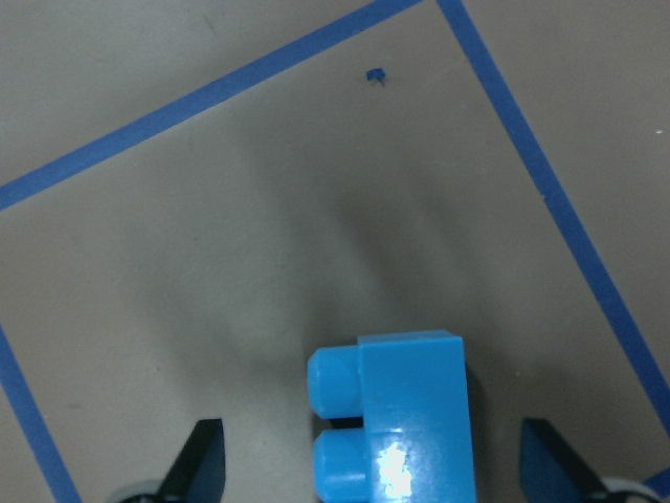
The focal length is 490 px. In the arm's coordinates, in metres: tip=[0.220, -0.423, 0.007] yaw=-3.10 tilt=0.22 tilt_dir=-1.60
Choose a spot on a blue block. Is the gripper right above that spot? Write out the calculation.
Blue block: pixel (401, 381)
Where the gripper would land: (375, 427)
Error right in the picture ≈ 0.009 m
Error up in the picture ≈ 0.015 m
Picture right, in the arm's axes = (cos(yaw), sin(yaw)) = (cos(-3.10), sin(-3.10)) = (-0.999, -0.042)
Picture up, in the arm's axes = (-sin(yaw), cos(yaw)) = (0.042, -0.999)
Move = error right × picture right + error up × picture up = 0.009 × (-0.999, -0.042) + 0.015 × (0.042, -0.999) = (-0.008, -0.015) m
Goal = tip + move = (0.220, -0.423) + (-0.008, -0.015) = (0.212, -0.438) m
Length of the move = √((-0.008)² + (-0.015)²) = 0.017 m
Lined up (within 0.02 m)? 0.017 < 0.02, so yes
